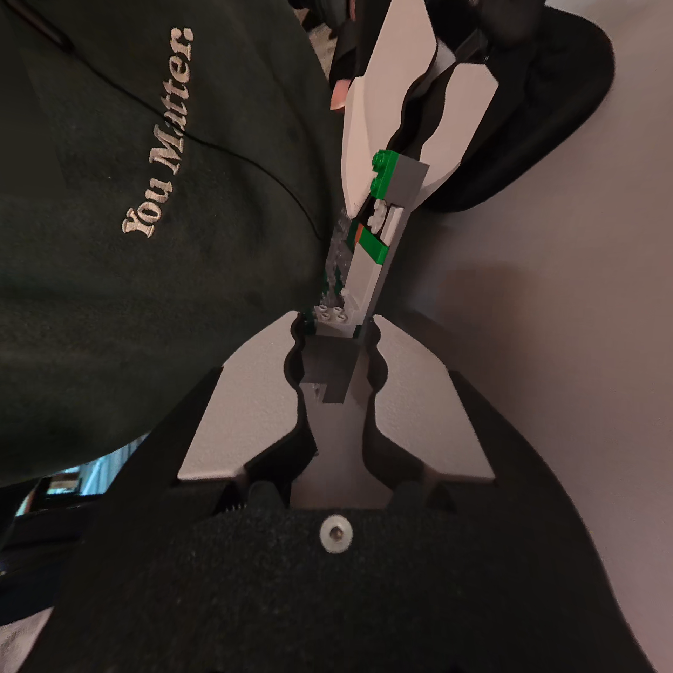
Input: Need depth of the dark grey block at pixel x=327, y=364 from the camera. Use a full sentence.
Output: The camera is separated from the dark grey block at pixel x=327, y=364 by 0.150 metres.
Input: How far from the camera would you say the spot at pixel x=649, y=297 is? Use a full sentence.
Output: From the viewpoint of this photo, the spot at pixel x=649, y=297 is 0.127 metres away.
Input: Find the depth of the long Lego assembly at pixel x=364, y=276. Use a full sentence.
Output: From the viewpoint of this photo, the long Lego assembly at pixel x=364, y=276 is 0.132 metres away.
